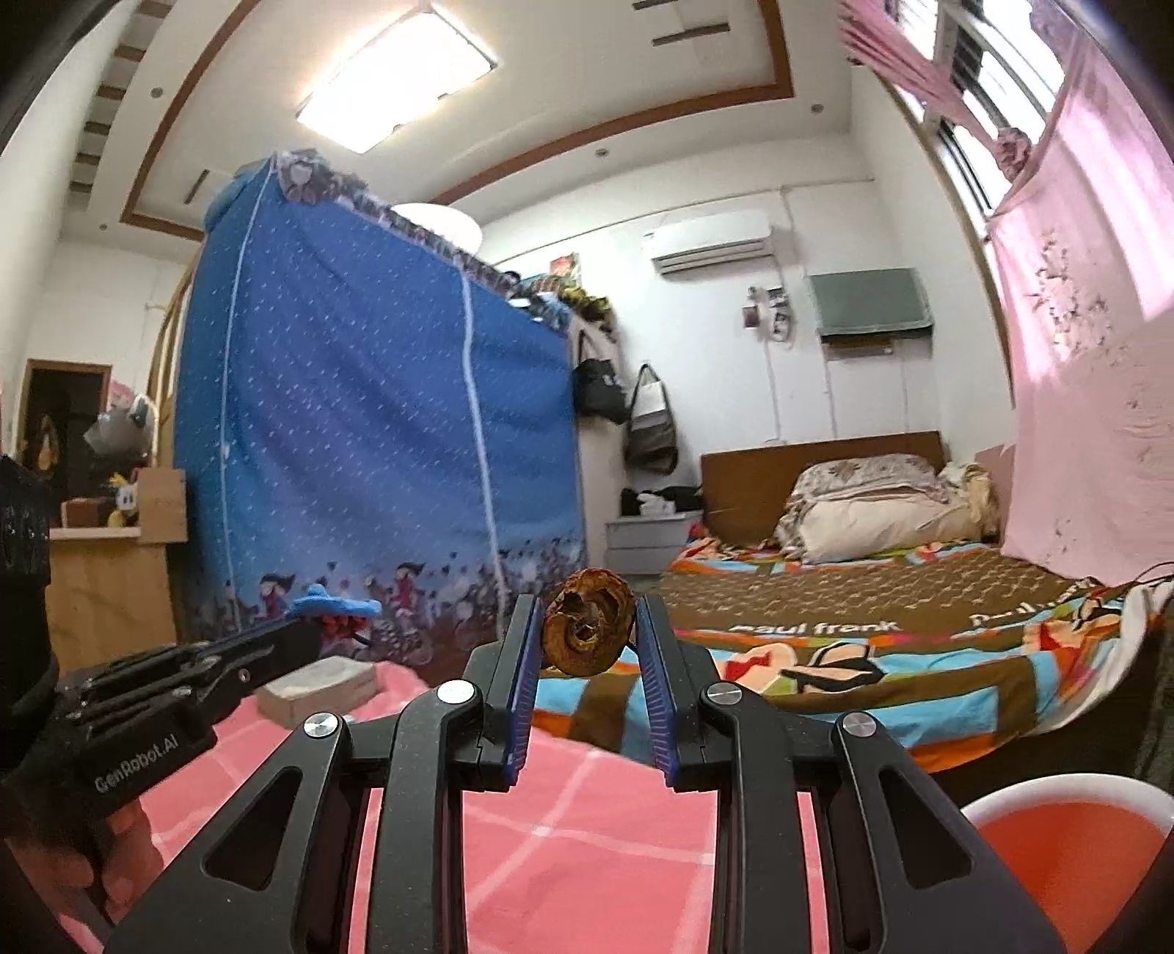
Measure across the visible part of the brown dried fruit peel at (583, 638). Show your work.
True size ≈ 3.0 cm
Opposite edges: (574, 677), (601, 569)
Size in pixels = sqrt((601 - 574)^2 + (677 - 569)^2) = 111 px
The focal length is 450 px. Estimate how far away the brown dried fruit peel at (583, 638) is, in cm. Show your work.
Depth = focal length * true size / size in pixels = 450 * 3.0 / 111 = 12.2 cm
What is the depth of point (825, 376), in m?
2.241
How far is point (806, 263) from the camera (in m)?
2.252
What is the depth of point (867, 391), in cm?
212.9
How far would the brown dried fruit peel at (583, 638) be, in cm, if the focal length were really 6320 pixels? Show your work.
Depth = focal length * true size / size in pixels = 6320 * 3.0 / 111 = 170.8 cm
